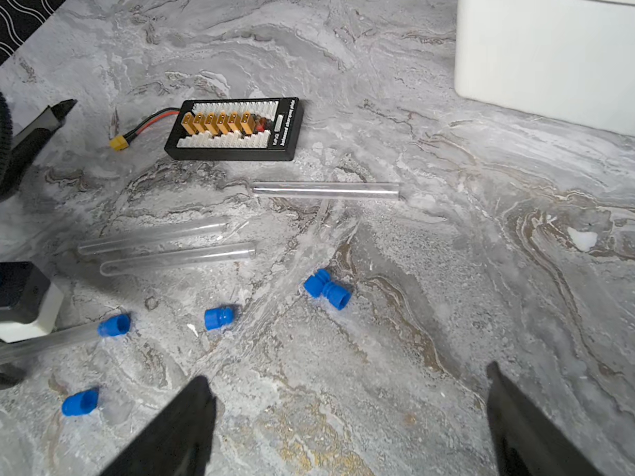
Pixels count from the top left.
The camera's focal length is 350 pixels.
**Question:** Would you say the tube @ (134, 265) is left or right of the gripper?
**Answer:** My answer: left.

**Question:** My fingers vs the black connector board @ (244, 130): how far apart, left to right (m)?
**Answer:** Best guess: 0.12 metres left.

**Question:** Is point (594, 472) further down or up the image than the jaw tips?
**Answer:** Point (594, 472) is further down in the image.

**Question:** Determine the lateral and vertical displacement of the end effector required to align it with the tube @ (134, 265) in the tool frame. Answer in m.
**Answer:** It's 0.21 metres left and 0.11 metres down.

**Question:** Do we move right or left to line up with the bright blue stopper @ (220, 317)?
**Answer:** Left, judging by the image.

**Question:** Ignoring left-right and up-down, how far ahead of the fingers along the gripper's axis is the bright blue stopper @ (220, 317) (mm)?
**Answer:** That'd be 152 millimetres.

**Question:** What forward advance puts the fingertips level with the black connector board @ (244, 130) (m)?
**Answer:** Roughly 0.30 metres.

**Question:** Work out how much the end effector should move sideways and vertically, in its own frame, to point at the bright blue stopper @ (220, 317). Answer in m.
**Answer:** It's 0.11 metres left and 0.12 metres down.

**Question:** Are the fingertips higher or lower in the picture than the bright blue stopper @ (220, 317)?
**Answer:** In the picture, the fingertips appear lower than the bright blue stopper @ (220, 317).

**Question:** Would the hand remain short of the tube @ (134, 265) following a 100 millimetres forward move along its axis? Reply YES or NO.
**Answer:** YES

